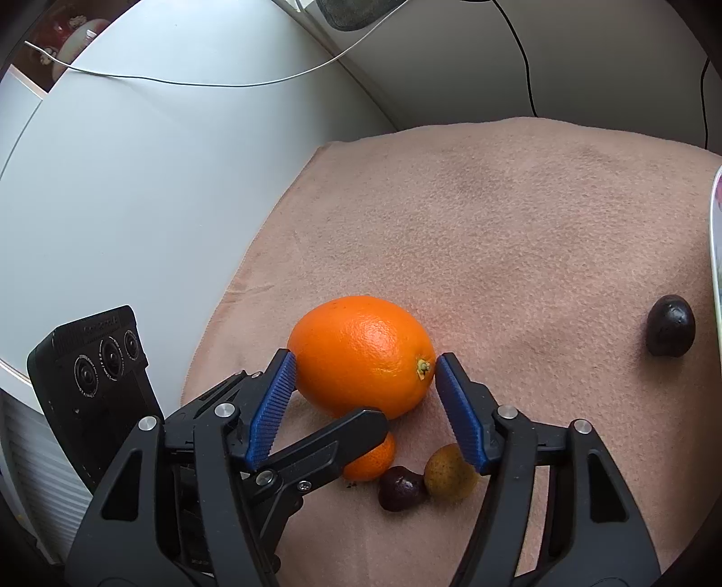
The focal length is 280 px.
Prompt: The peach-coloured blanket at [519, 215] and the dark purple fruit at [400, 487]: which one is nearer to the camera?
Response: the dark purple fruit

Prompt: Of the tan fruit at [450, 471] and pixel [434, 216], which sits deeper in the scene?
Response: pixel [434, 216]

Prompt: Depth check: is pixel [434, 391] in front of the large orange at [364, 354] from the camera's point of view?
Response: no

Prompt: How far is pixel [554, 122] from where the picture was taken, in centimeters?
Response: 14.4cm

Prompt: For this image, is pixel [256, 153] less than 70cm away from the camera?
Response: yes

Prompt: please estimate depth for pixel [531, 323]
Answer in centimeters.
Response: 11.4cm

